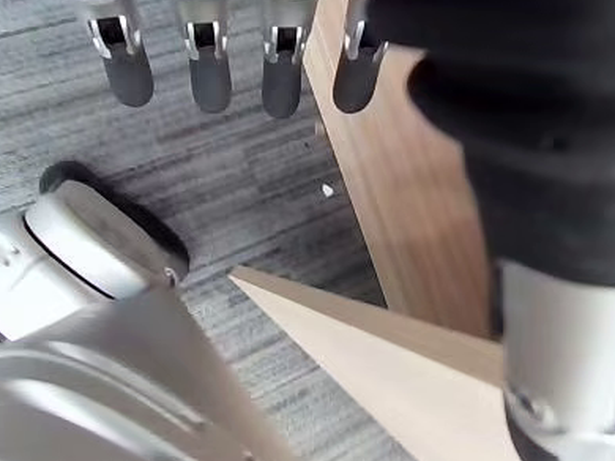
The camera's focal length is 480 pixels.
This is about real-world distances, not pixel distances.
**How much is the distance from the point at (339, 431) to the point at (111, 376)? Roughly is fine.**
The point at (339, 431) and the point at (111, 376) are 23 inches apart.

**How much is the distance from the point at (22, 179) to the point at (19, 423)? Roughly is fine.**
The point at (22, 179) and the point at (19, 423) are 19 inches apart.

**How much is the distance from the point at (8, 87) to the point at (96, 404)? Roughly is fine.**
The point at (8, 87) and the point at (96, 404) are 20 inches apart.

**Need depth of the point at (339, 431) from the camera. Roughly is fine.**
The range from the camera to the point at (339, 431) is 26 inches.

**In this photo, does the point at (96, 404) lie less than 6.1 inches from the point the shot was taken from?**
yes

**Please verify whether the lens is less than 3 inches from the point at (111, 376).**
no

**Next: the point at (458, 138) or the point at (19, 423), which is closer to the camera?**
When the point at (458, 138) and the point at (19, 423) are compared by distance to the camera, the closer is the point at (458, 138).

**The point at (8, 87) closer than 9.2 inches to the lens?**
no

